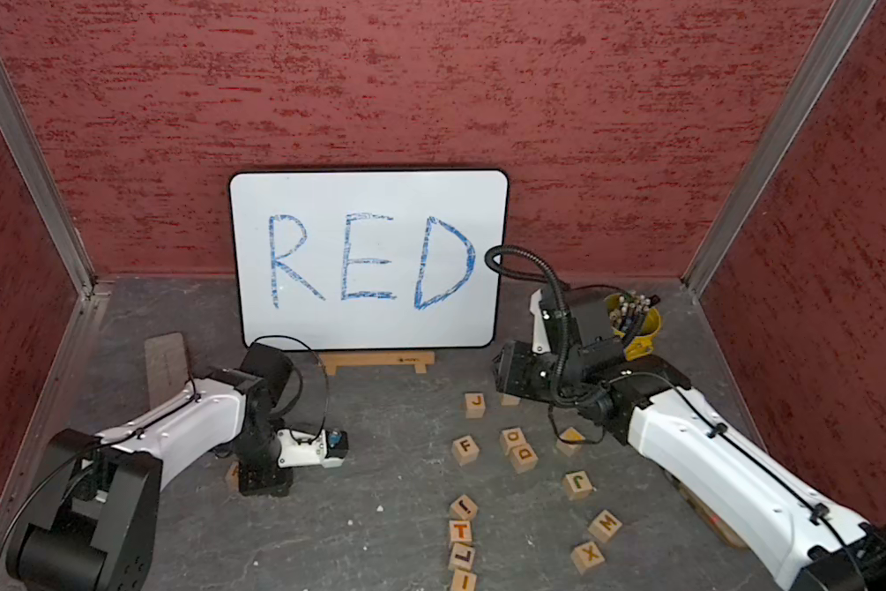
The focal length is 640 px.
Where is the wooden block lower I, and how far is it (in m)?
(465, 581), 0.843 m
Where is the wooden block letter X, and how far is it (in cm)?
(584, 557), 86.7 cm
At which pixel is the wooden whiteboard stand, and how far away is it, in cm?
(332, 361), 104.6 cm
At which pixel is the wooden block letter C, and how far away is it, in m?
(577, 485), 0.932 m
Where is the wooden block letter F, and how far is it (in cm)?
(466, 451), 96.7 cm
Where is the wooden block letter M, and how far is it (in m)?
(606, 524), 0.899 m
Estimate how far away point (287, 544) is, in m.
0.91
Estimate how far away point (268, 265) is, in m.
0.99
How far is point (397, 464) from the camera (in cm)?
99.1
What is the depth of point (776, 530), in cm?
46.6
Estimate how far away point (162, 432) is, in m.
0.56
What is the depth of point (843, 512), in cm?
46.3
